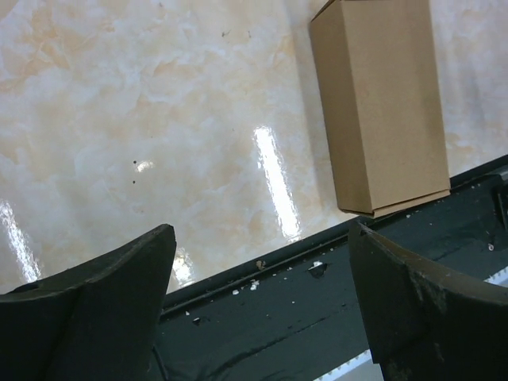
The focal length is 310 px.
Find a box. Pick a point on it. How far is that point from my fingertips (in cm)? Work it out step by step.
Where the fingertips would meet: at (260, 231), depth ≈ 14.9 cm
Box: at (373, 45), depth ≈ 25.4 cm
Ahead = object depth − fingertip depth = 25.4 − 14.9 = 10.5 cm
Right of the fingertips ≈ 9.4 cm
Down from the fingertips ≈ -13.9 cm
Total distance = √(ahead² + right² + down²) = √(10.5² + 9.4² + (-13.9)²) = 19.8 cm
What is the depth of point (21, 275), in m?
0.23
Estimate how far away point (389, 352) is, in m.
0.10
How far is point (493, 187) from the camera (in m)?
0.38
